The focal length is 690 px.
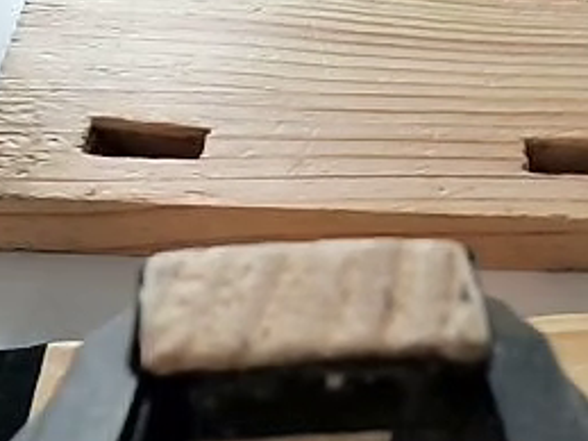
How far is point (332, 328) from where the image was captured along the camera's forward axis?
6.7 centimetres

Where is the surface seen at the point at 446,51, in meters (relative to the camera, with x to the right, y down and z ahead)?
(0.049, -0.054, 0.220)

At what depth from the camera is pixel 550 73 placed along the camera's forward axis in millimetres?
214

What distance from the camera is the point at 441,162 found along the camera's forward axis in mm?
194

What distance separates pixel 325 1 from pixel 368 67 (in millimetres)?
33

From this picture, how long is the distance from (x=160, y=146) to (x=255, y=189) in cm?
3.4

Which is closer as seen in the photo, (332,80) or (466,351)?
(466,351)

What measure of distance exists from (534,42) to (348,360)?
188mm

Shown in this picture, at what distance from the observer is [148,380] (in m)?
0.068

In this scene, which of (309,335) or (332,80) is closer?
(309,335)

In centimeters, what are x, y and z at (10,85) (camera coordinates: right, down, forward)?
(-8.0, -3.8, 20.4)

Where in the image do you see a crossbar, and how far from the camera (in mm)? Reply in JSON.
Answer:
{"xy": [307, 308], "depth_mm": 69}

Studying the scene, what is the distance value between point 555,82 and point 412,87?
1.79 inches

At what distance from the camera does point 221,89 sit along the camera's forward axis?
8.13 inches

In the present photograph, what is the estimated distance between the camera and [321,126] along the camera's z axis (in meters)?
0.199

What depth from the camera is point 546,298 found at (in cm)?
19.1

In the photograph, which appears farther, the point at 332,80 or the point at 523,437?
the point at 332,80

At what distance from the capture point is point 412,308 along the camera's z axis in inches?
2.66

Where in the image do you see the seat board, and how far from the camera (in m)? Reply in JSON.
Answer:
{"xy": [359, 110], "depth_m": 0.204}
